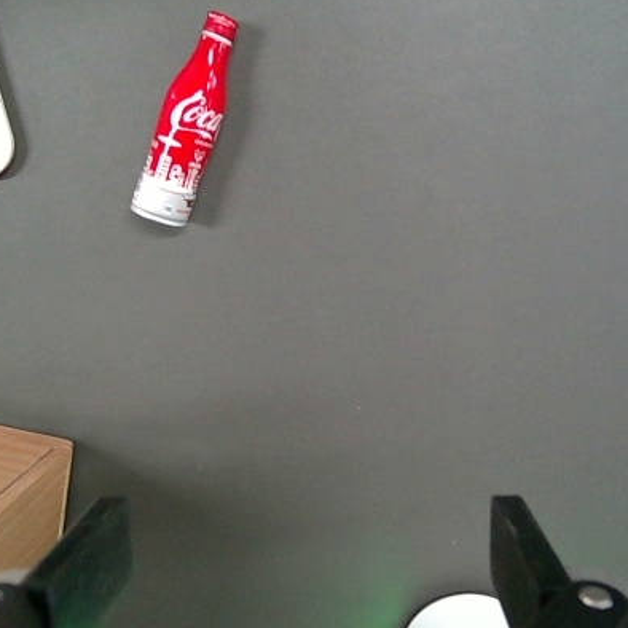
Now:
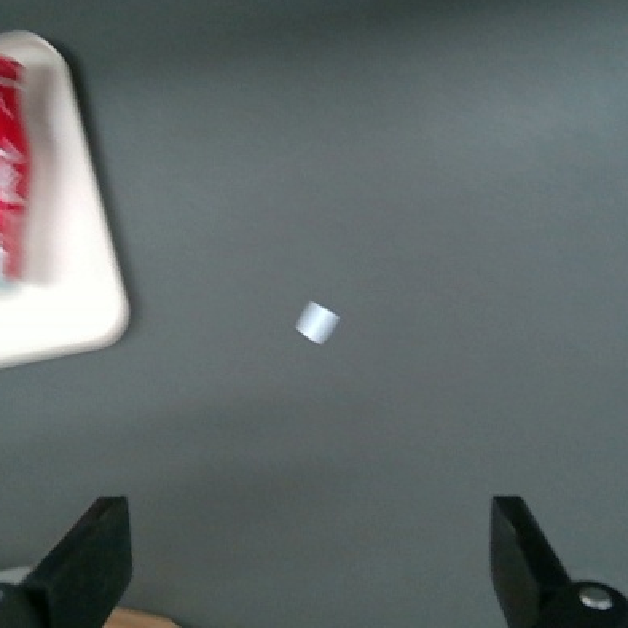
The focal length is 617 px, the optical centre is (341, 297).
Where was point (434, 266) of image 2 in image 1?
[299, 108]
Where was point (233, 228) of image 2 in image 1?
[116, 71]
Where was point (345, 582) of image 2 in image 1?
[225, 397]
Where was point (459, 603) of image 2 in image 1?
[326, 415]
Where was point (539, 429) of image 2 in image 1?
[394, 258]
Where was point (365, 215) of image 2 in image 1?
[236, 60]
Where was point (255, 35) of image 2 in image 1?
out of view
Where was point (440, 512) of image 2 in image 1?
[308, 333]
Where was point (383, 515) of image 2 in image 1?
[258, 337]
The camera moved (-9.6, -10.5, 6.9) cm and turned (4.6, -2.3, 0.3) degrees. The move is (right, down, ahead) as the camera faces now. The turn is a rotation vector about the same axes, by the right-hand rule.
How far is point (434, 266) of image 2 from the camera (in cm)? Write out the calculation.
Same point in image 1: (299, 108)
Lens distortion: small
Corrected for the turn = (299, 108) rotated by (-4.6, 2.3, -0.3) degrees = (324, 161)
Disparity in x = 324 - 434 = -110 px
Pixels from centre = 324 - 341 = -17 px
Depth = (focal length × move right - pixels from centre × move ahead) / disparity = (617 × (-9.6) - (-17) × 6.9) / (-110) = (-5923.2 - (-117.3)) / (-110) = -5805.9 / (-110) = 52.8 cm
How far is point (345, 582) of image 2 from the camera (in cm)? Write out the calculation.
Same point in image 1: (225, 397)
Lens distortion: small
Corrected for the turn = (225, 397) rotated by (-4.6, 2.3, -0.3) degrees = (249, 448)
Disparity in y = 448 - 582 = -134 px
Pixels from centre = 448 - 297 = 151 px
Depth = (focal length × move down - pixels from centre × move ahead) / disparity = (617 × (-10.5) - 151 × 6.9) / (-134) = (-6478.5 - 1041.9) / (-134) = -7520.4 / (-134) = 56.1 cm
